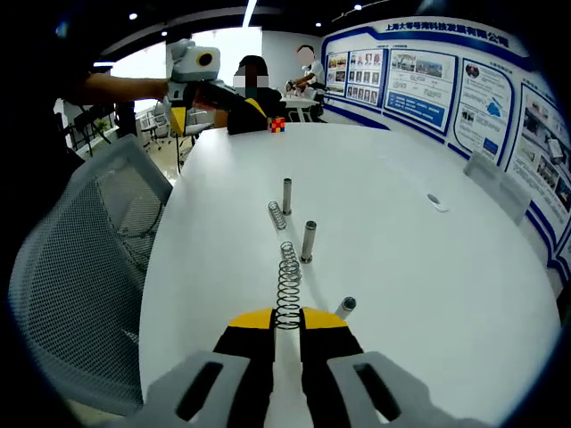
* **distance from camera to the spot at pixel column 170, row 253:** 22.3 centimetres
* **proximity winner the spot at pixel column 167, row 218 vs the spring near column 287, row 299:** The spring near column 287, row 299
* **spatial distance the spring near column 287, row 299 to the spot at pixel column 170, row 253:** 17.1 centimetres
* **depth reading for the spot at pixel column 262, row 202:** 31.7 centimetres
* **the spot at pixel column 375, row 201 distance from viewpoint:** 34.0 centimetres
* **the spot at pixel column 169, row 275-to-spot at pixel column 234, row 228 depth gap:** 7.1 centimetres
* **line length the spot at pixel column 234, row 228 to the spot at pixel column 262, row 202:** 7.4 centimetres
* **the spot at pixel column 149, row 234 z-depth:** 27.8 centimetres
